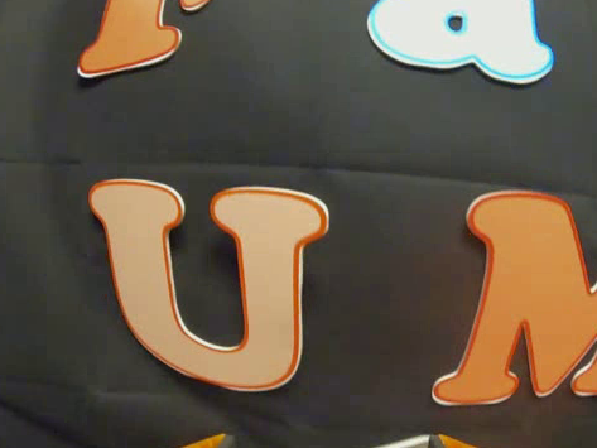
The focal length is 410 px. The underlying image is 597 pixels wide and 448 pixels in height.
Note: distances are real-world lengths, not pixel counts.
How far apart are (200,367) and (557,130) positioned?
58.0cm

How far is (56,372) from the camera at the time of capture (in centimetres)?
52.0

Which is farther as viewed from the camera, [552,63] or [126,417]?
[126,417]

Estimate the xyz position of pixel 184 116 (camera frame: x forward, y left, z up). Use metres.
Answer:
(0.464, 0.139, 0.149)

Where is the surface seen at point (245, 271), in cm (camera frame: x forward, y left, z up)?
(46.0, 6.2, -6.2)

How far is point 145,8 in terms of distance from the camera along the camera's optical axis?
464 mm

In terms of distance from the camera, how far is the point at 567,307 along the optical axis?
16.41 inches

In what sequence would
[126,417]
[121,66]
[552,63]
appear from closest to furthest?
1. [552,63]
2. [121,66]
3. [126,417]

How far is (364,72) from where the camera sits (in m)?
0.439

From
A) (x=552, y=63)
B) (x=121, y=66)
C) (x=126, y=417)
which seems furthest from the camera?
(x=126, y=417)

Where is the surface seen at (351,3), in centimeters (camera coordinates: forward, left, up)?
(43.8, -6.0, 31.9)

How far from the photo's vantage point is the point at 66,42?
18.84 inches

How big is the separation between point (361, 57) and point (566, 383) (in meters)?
0.564

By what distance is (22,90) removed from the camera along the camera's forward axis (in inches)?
18.92

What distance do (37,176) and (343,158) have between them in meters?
0.428

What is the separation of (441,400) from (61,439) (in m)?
0.668

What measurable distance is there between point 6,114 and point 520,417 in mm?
919

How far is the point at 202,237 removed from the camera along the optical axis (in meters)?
0.473

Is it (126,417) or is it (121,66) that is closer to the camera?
(121,66)

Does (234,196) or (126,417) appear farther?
(126,417)

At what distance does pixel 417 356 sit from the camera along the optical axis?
0.455 m

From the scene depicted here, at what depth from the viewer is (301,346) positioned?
1.543ft

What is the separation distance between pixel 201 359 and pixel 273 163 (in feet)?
0.983
